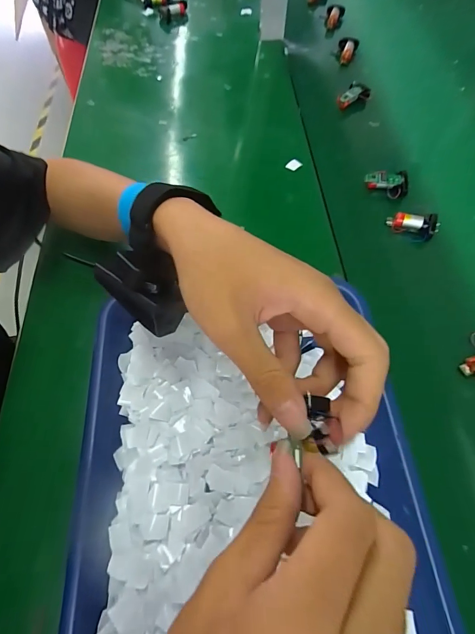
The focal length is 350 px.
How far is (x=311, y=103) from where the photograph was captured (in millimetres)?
691

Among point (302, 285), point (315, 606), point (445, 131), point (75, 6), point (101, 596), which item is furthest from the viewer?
point (75, 6)

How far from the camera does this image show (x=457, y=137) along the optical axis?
706mm

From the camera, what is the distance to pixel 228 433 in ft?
0.99

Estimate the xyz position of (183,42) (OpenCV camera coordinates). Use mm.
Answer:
(-100, -503, 590)

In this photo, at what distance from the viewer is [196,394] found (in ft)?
0.99

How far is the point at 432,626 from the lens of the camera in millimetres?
254

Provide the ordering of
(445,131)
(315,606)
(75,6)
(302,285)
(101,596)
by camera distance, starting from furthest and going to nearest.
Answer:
(75,6), (445,131), (101,596), (302,285), (315,606)

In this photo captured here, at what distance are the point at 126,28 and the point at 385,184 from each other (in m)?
0.54

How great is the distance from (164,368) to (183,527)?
120 millimetres

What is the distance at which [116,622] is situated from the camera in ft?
0.80

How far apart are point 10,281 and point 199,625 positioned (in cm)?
43.8

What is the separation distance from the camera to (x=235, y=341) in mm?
177

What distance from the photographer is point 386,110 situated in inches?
26.75

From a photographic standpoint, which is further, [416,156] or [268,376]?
[416,156]

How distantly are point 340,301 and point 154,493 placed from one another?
0.22 m

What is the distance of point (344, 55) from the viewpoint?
56.2 cm

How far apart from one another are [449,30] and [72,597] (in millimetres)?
1012

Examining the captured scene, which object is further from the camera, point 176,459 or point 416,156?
point 416,156

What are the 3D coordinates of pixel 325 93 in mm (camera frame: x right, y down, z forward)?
(172, -441, 661)

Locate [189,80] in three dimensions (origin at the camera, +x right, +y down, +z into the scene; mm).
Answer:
(-81, -393, 540)

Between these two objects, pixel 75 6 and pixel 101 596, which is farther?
pixel 75 6
